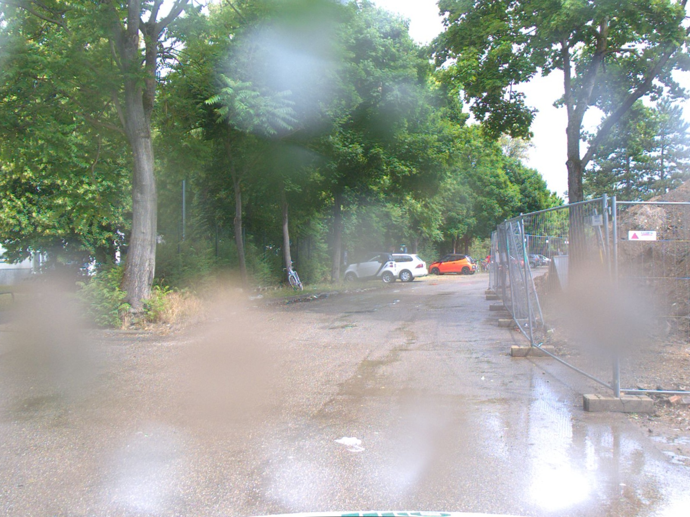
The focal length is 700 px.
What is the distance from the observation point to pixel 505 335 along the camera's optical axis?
12444 mm

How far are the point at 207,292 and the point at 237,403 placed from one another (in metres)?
11.4

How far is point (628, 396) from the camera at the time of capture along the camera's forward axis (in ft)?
21.9

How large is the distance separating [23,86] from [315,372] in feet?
25.6

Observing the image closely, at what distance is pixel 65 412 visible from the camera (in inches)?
266

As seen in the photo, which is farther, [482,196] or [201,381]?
[482,196]

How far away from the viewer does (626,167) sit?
70689 millimetres

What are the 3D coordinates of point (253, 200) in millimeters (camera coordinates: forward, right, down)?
(31418, -4107, -2477)

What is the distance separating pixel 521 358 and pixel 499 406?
344 cm

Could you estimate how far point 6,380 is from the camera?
8608 millimetres

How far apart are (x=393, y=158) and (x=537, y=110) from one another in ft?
31.9

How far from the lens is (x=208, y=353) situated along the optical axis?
1066 cm

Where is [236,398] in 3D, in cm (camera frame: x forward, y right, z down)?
(740, -115, 141)

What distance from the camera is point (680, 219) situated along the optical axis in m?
26.2

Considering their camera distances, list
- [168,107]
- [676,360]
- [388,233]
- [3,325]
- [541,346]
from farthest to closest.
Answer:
[388,233] → [168,107] → [3,325] → [541,346] → [676,360]

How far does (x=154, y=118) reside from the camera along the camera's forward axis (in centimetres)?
1650

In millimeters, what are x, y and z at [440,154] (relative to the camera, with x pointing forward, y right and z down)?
(27631, 3779, -3972)

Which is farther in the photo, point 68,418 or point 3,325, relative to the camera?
point 3,325

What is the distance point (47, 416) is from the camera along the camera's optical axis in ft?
21.9

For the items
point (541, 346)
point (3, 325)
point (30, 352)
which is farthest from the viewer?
point (3, 325)

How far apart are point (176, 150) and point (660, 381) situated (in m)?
11.8

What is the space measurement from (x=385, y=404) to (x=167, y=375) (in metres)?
3.23

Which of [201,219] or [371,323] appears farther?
[201,219]
